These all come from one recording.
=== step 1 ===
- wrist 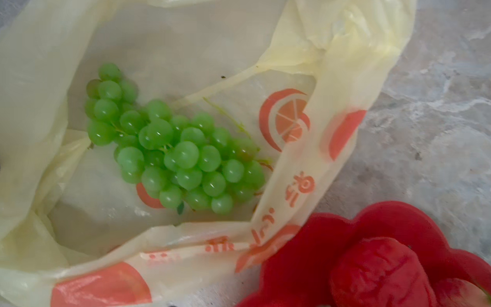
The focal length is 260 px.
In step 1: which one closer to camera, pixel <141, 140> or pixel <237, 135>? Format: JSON {"answer": "pixel <141, 140>"}
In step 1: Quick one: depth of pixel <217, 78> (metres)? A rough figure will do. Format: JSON {"answer_m": 0.28}
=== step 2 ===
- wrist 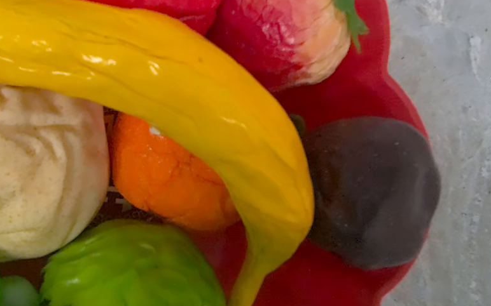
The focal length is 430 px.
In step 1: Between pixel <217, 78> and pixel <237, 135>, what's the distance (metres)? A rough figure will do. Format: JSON {"answer_m": 0.06}
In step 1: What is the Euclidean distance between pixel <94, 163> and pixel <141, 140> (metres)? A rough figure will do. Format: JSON {"answer_m": 0.06}
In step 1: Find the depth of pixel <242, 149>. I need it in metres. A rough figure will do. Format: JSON {"answer_m": 0.22}
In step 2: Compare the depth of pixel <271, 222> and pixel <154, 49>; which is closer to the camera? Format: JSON {"answer": "pixel <154, 49>"}
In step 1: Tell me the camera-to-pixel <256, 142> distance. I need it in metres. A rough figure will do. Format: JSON {"answer_m": 0.26}
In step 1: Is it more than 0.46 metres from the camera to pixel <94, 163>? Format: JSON {"answer": false}
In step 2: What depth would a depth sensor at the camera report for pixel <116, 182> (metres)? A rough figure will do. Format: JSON {"answer_m": 0.16}
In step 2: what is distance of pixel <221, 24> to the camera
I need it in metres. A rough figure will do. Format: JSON {"answer_m": 0.17}
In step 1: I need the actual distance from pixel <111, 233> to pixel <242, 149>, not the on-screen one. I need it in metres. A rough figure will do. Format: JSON {"answer_m": 0.13}
